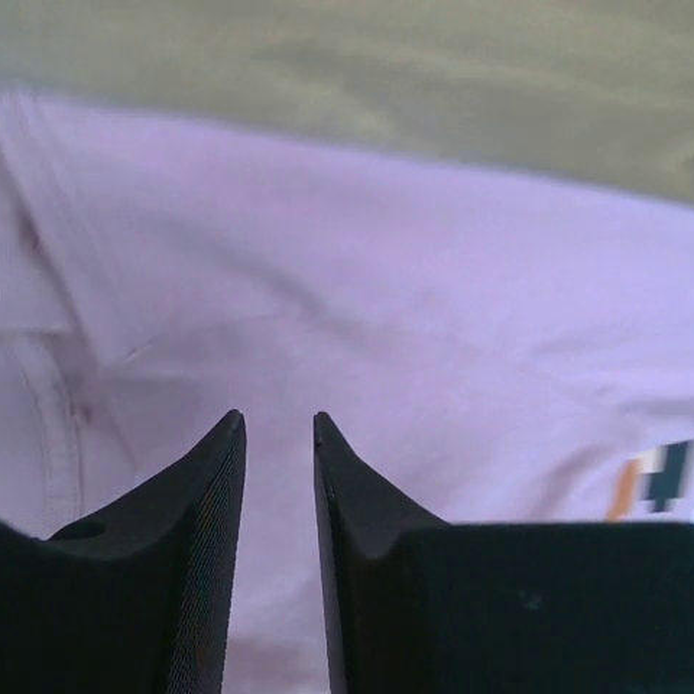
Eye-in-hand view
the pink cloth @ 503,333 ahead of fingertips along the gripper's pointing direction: 6.4 centimetres.
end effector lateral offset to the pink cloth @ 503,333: Right: 8.5 centimetres.
